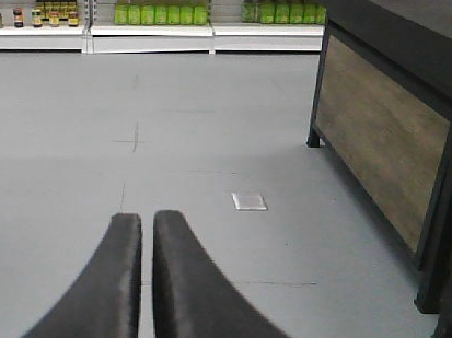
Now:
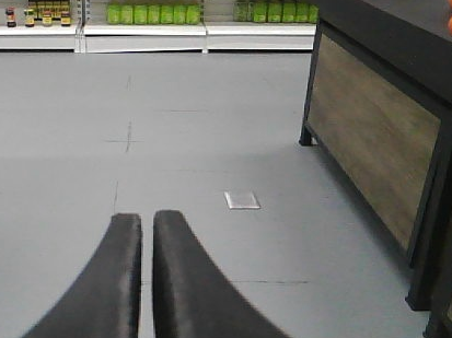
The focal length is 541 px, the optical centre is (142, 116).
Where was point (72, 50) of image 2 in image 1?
[80, 51]
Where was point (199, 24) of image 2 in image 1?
[206, 25]
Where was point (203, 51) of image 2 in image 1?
[210, 52]
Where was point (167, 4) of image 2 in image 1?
[175, 5]
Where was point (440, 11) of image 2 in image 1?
[449, 12]
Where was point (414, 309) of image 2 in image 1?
[423, 311]
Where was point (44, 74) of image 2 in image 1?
[51, 75]
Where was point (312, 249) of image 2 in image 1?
[319, 251]
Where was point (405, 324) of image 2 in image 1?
[414, 326]
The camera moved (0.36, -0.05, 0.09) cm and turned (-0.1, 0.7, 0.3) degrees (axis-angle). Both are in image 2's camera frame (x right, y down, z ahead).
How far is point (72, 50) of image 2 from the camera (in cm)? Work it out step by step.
Same point in image 1: (80, 51)
Lens distortion: small
Corrected for the turn = (80, 51) rotated by (0.1, -0.7, -0.3) degrees = (73, 50)
Parallax in x = 73 - 72 = 1 px, too small to triangulate
Depth: about 400.1 cm
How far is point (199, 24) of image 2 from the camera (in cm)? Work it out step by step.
Same point in image 1: (206, 25)
Lens distortion: small
Corrected for the turn = (206, 25) rotated by (0.1, -0.7, -0.3) degrees = (199, 24)
Parallax in x = 199 - 199 = 0 px, too small to triangulate
Depth: about 405.5 cm
